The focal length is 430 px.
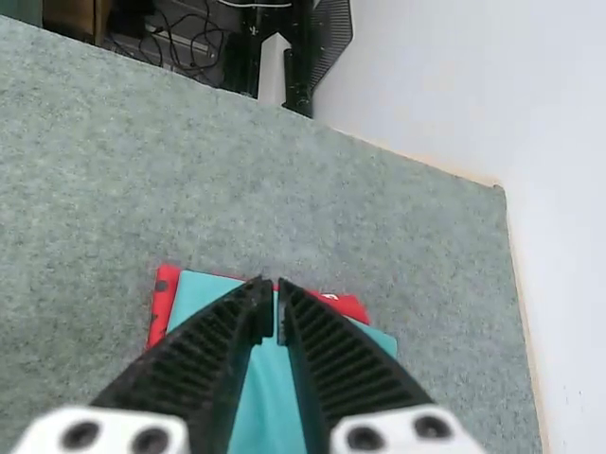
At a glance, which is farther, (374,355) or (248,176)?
(248,176)

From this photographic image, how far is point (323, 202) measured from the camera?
41.6 cm

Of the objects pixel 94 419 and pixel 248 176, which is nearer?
pixel 94 419

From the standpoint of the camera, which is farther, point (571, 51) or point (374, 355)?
point (571, 51)

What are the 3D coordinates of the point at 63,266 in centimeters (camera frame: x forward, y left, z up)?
(30.7, 16.6, -3.2)

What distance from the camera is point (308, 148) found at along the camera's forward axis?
0.432 m

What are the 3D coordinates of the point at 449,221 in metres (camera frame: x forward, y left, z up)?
(0.475, -0.166, 0.000)

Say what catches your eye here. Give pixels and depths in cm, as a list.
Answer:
- teal shirt (204, 288): 31.2 cm
- red shirt (166, 288): 31.8 cm

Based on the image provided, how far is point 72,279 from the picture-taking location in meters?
0.306

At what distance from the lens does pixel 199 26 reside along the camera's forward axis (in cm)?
134.6

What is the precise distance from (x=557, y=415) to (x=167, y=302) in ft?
1.316

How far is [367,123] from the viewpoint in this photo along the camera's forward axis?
35.10 inches

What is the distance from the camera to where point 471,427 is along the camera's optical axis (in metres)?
0.393

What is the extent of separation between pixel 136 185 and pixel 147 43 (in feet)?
3.523

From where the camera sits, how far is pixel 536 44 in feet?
1.771

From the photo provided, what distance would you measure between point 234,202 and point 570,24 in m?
0.449

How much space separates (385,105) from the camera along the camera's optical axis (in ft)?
2.756

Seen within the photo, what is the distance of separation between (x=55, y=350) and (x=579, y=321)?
46.8 centimetres
